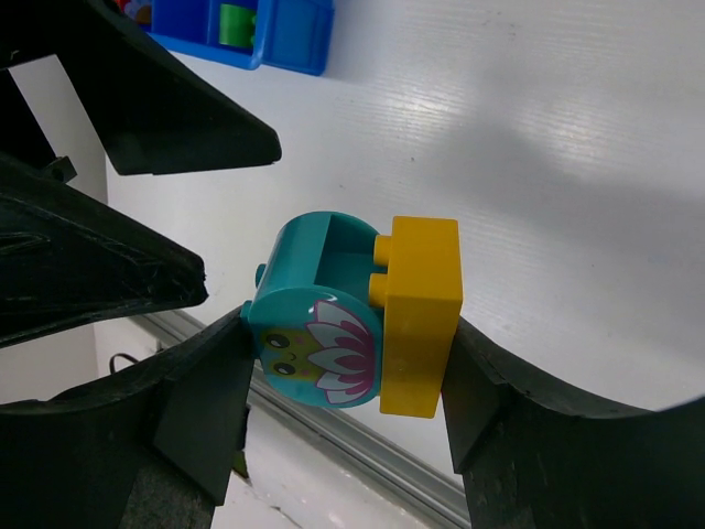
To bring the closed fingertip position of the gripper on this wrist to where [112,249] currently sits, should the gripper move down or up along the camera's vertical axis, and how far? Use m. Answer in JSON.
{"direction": "up", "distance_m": 0.022}

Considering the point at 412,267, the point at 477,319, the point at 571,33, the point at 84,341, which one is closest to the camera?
the point at 412,267

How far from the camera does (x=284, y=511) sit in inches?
22.60

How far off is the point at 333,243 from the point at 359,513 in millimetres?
457

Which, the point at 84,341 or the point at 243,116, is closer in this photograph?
the point at 243,116

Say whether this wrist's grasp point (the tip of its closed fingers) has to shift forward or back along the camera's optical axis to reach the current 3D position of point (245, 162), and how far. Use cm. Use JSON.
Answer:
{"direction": "forward", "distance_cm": 3.0}

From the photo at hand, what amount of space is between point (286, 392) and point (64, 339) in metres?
0.765

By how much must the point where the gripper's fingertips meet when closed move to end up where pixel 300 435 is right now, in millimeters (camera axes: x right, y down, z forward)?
(-69, 190, 367)

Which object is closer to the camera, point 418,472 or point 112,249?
point 112,249

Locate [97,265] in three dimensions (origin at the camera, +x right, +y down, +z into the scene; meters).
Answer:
(-0.063, 0.001, 0.101)

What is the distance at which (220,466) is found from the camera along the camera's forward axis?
11.1cm

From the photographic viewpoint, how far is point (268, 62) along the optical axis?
328mm

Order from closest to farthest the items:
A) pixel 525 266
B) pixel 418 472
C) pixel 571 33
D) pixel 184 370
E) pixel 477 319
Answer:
1. pixel 184 370
2. pixel 571 33
3. pixel 525 266
4. pixel 477 319
5. pixel 418 472

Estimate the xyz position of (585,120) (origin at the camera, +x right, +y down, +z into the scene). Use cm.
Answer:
(14.7, -9.2, 28.1)

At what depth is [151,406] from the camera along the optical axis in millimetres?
76

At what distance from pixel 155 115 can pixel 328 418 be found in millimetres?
399

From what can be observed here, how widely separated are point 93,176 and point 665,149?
2.382 feet

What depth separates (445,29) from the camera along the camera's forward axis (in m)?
0.319

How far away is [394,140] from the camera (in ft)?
1.191

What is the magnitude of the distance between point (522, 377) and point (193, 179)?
516 mm

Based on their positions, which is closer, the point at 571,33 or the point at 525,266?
the point at 571,33

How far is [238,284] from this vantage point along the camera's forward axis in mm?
522

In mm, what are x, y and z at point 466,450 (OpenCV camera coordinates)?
(25, 45, 102)

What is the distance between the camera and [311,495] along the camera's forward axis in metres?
0.528

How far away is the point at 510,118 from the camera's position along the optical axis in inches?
12.11

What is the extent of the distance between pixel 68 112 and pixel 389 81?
1.697 ft

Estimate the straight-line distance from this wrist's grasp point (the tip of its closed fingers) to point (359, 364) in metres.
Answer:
0.025
